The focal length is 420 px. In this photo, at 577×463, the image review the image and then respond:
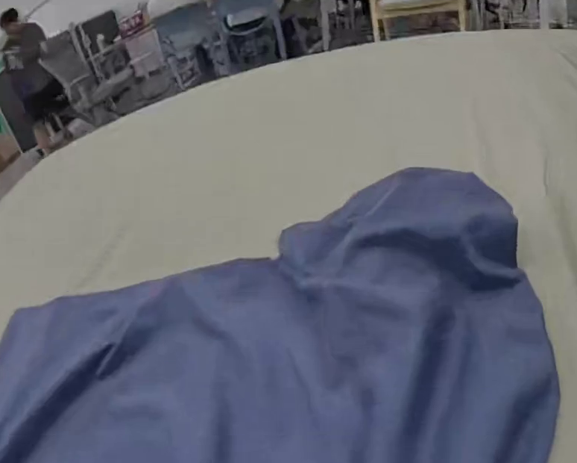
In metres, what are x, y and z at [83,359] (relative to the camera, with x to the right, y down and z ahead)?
(-0.212, 0.108, 0.395)

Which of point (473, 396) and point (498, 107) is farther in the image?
point (498, 107)

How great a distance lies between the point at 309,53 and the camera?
351.4 cm

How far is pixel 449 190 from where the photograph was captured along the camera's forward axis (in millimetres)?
344

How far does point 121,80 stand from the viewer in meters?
3.797

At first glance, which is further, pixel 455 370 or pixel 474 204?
pixel 474 204

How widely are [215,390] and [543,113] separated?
0.508 metres

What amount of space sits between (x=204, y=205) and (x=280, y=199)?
11.7 cm

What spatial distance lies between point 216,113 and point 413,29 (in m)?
2.603

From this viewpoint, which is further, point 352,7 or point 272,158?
point 352,7

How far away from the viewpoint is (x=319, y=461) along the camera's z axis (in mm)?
226

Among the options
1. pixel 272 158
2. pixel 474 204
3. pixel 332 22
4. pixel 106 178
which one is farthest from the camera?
pixel 332 22

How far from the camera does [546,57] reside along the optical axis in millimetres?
690

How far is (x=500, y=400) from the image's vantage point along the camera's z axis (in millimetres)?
209

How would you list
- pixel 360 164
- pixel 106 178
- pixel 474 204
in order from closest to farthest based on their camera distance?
1. pixel 474 204
2. pixel 360 164
3. pixel 106 178

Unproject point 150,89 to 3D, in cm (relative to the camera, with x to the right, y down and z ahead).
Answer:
(-174.7, -171.9, 502.2)

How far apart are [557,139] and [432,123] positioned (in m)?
0.166

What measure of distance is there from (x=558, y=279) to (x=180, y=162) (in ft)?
2.064

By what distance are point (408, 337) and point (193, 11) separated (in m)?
3.418

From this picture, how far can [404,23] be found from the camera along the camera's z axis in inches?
111.45

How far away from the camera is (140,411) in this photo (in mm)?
320

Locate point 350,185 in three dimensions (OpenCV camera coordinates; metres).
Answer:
(0.065, -0.050, 0.466)

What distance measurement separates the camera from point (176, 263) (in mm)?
469
